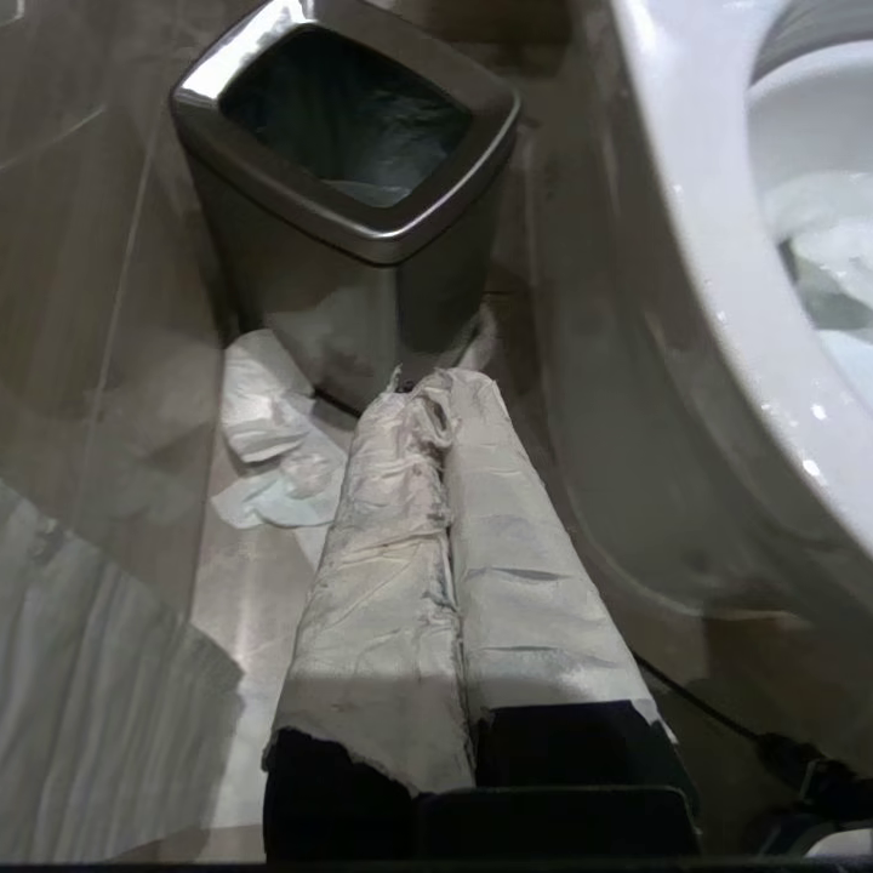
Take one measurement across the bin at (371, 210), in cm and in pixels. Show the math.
Physical span ≈ 28.6 cm
Endpoints: (174, 88), (484, 280)
Span in the image = √((484 - 174)² + (280 - 88)²) = 365 px
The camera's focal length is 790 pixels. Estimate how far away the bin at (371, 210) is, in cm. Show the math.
Depth = focal length · physical span / span in the image = 790 · 28.6 / 365 = 61.9 cm
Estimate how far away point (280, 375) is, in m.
0.754
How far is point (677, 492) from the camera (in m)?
0.574
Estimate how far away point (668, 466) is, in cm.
56.3
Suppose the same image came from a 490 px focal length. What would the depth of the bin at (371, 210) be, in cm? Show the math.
Depth = focal length · physical span / span in the image = 490 · 28.6 / 365 = 38.4 cm
